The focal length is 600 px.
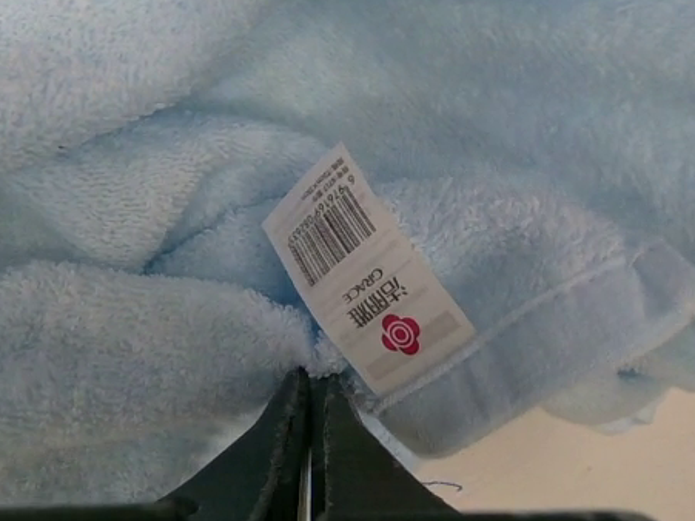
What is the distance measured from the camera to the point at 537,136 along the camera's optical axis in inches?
5.44

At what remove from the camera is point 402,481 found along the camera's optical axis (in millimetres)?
82

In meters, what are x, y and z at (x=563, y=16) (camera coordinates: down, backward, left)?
(-0.051, -0.127, -0.045)

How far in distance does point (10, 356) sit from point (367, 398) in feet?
0.244

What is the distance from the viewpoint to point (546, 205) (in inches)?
5.06

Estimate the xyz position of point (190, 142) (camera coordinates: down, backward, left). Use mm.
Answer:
(-26, -133, 35)

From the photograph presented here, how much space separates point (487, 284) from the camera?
0.128 m

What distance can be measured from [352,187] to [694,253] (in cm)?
7.6

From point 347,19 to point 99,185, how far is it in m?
0.067

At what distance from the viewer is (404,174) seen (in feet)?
0.501

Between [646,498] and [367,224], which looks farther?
[646,498]

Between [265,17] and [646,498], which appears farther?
[646,498]

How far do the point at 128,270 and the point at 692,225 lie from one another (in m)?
0.124

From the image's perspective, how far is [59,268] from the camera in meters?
0.122

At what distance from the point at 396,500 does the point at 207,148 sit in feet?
0.296

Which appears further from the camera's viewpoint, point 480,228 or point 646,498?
point 646,498

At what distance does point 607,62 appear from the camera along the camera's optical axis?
4.98 inches

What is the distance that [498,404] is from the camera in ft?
0.420

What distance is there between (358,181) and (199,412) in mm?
62

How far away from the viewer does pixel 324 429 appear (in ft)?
0.341

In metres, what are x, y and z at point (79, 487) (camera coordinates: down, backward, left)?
(0.056, -0.144, 0.066)
